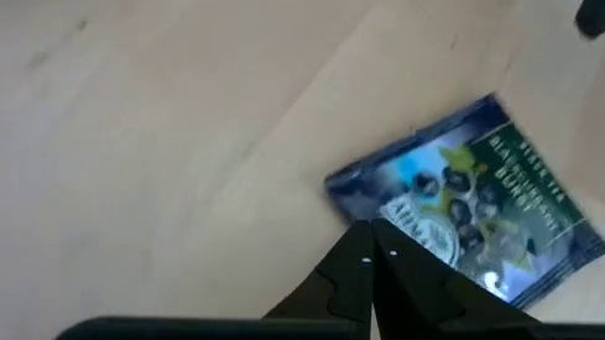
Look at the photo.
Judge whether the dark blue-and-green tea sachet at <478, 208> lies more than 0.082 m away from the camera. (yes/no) Yes
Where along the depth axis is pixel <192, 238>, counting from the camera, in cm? 10.8 cm
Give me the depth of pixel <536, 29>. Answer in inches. 6.7 in
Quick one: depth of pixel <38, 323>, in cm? 9.4 cm
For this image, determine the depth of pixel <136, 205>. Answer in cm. 10.7 cm
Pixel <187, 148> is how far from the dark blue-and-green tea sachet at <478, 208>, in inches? 3.6 in
